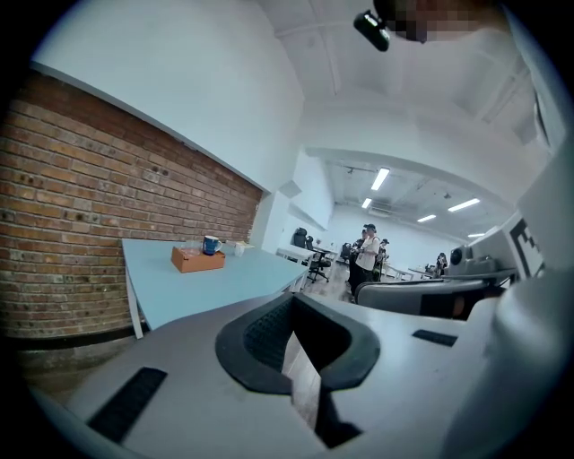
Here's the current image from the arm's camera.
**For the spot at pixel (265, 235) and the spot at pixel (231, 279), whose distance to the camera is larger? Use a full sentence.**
Checking the spot at pixel (265, 235) against the spot at pixel (231, 279), the farther from the camera turns out to be the spot at pixel (265, 235).

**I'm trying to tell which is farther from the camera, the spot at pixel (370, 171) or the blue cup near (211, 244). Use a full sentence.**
Comparing the blue cup near (211, 244) and the spot at pixel (370, 171), the more distant object is the spot at pixel (370, 171).

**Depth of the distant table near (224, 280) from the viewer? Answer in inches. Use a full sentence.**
Relative to the camera, the distant table near (224, 280) sits at a depth of 22.4 inches.

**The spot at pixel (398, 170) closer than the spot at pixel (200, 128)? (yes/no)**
no

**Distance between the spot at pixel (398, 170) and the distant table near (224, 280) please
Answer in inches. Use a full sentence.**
Taking depth into account, the spot at pixel (398, 170) and the distant table near (224, 280) are 148.9 inches apart.

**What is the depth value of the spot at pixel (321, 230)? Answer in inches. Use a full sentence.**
The estimated depth of the spot at pixel (321, 230) from the camera is 203.5 inches.

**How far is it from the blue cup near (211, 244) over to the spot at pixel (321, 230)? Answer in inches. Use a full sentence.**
The estimated distance from the spot at pixel (321, 230) to the blue cup near (211, 244) is 190.5 inches.

